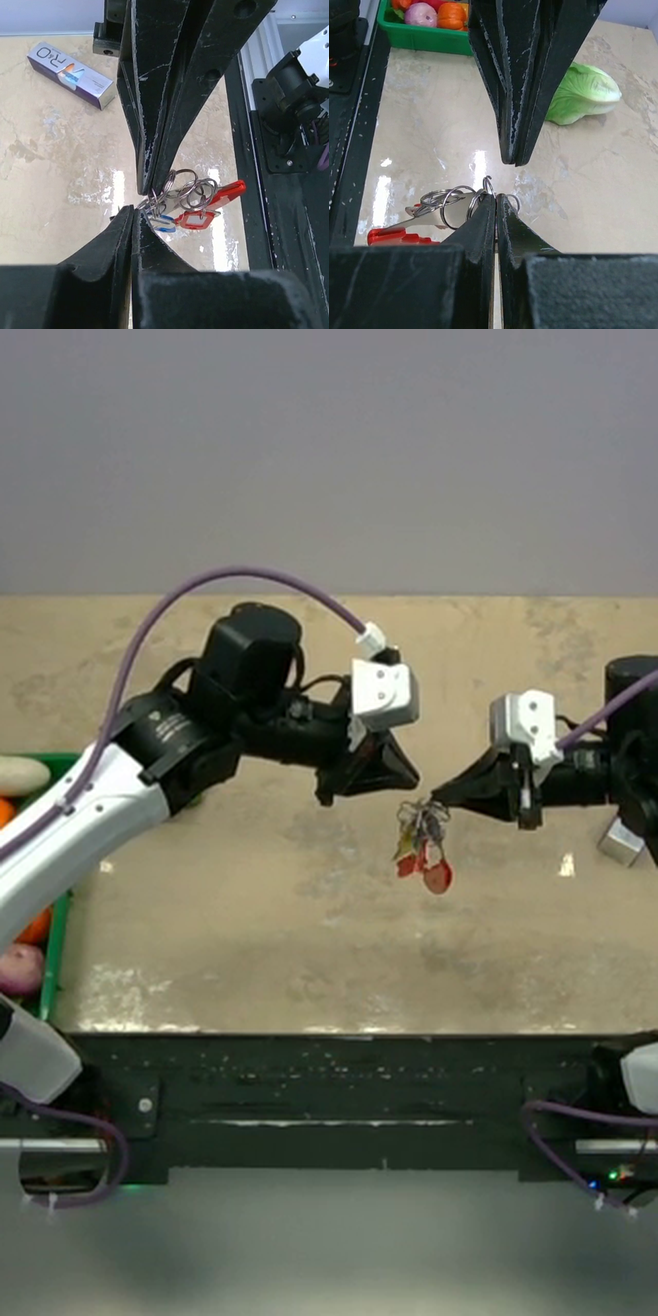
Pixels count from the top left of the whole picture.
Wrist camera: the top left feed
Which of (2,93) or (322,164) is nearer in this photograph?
(322,164)

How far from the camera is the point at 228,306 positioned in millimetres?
32

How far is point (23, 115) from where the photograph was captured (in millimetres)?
525

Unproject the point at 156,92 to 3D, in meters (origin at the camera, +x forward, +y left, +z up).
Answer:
(0.130, 0.004, 0.034)

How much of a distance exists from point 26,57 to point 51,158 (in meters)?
0.257

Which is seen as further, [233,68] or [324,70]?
[233,68]

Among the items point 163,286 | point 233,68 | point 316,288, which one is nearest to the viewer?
point 163,286

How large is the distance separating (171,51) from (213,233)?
376 mm

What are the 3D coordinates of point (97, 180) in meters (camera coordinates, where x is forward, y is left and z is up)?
(0.478, 0.117, -0.027)

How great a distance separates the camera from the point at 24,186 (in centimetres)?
46.8

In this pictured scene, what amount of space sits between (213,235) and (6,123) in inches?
17.21

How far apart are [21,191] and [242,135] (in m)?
0.413

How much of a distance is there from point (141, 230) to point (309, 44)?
1.250ft

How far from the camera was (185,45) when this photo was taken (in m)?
0.121

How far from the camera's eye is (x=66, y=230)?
0.442 meters

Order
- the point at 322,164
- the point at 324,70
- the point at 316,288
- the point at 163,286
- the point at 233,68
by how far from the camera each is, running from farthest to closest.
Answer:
1. the point at 233,68
2. the point at 322,164
3. the point at 316,288
4. the point at 324,70
5. the point at 163,286

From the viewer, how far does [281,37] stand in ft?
2.034

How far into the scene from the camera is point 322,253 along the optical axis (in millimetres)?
435

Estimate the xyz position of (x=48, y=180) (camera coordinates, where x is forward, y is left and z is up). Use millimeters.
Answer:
(474, 204, -29)

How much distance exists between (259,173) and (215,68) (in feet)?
1.317

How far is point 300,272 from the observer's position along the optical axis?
0.425 metres

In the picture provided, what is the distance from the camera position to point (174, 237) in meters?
0.444
